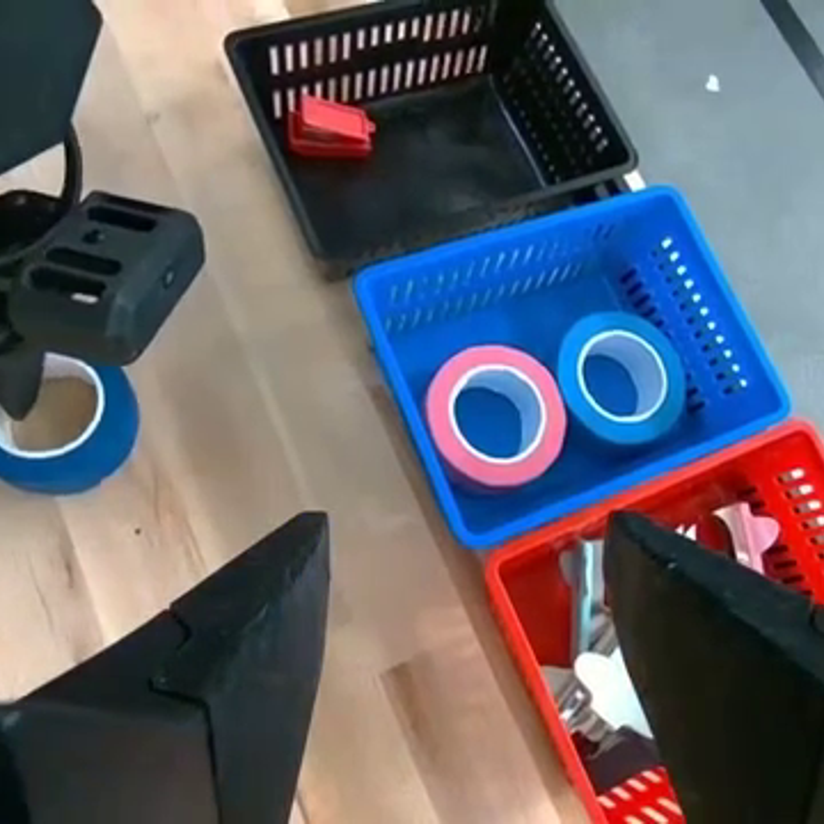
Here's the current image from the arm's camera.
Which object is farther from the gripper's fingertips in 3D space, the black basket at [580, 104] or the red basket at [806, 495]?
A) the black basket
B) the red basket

A) the black basket

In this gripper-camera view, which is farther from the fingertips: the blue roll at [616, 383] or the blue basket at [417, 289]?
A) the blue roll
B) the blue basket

A) the blue roll

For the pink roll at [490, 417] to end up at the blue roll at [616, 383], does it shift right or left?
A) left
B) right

B) right

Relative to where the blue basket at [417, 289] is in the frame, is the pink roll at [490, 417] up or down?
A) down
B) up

A) down

